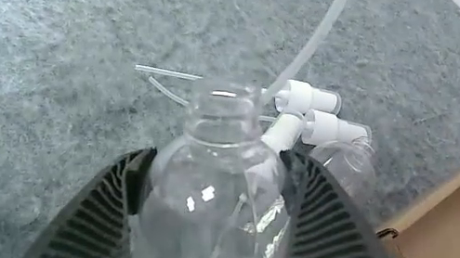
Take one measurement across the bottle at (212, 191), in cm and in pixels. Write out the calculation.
Real size ≈ 3.8 cm
Endpoints: (143, 191), (281, 191)
Apparent size = 281 - 143 = 138 px
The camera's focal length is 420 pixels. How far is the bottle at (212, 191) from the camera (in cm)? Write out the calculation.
Distance = focal length × real size / apparent size = 420 × 3.8 / 138 = 11.6 cm
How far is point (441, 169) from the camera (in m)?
0.315
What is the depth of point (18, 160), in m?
0.216
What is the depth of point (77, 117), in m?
0.241
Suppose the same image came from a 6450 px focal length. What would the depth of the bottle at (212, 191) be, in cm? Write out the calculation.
Distance = focal length × real size / apparent size = 6450 × 3.8 / 138 = 177.6 cm
